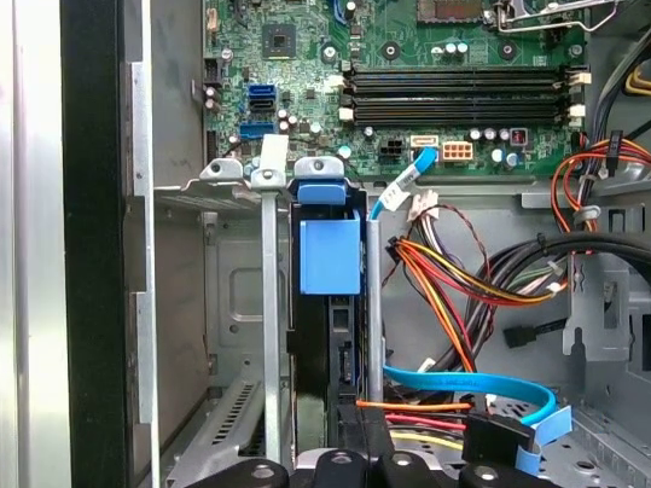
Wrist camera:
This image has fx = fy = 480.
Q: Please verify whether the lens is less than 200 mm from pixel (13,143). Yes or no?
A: No.
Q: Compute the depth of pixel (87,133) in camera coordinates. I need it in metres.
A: Roughly 0.154 m.
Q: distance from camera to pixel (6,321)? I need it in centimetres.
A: Roughly 33.3 cm.
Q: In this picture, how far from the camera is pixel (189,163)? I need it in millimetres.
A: Roughly 287 mm.
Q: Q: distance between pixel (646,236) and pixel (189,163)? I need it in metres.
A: Roughly 0.258 m.
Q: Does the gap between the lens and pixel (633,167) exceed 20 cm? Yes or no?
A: Yes.
